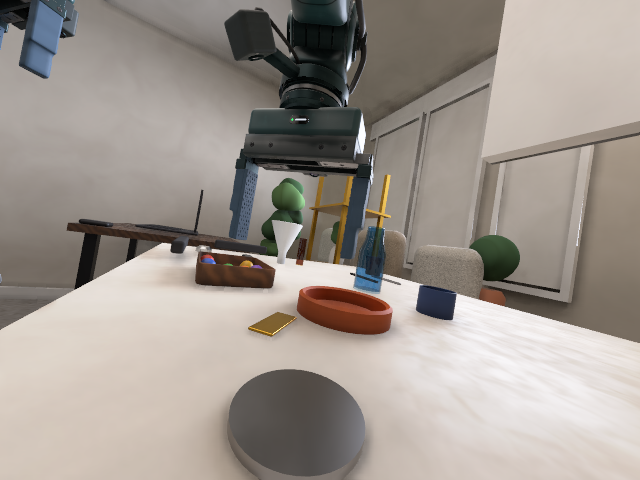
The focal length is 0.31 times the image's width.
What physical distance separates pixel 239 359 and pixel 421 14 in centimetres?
240.8

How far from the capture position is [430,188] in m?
2.074

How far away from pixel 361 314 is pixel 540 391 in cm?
15.5

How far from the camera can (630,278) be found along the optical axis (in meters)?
1.088

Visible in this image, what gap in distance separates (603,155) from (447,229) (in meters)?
0.890

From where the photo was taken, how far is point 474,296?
1.146m

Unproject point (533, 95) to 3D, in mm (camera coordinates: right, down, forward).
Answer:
(481, -326, 507)

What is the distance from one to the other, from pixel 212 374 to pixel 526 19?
3.042ft

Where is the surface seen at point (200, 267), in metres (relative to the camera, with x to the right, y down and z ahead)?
(-0.176, 0.040, 0.330)

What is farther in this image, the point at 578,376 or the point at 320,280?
the point at 320,280

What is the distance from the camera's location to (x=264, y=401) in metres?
0.116

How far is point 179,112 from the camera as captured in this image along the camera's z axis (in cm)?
225.3

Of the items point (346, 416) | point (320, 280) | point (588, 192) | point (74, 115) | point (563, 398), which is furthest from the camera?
point (74, 115)

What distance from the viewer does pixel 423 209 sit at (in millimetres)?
2105

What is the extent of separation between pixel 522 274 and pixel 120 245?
3214 mm

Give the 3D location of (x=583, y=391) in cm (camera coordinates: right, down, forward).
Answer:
(23.3, 13.4, 19.8)

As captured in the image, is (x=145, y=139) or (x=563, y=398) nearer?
(x=563, y=398)

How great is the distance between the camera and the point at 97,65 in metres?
1.953

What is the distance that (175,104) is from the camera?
2234 mm

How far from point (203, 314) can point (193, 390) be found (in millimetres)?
116

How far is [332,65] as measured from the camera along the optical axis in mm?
202

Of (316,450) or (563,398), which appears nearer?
(316,450)

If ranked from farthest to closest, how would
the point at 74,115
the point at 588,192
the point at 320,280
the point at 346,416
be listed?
the point at 74,115, the point at 588,192, the point at 320,280, the point at 346,416
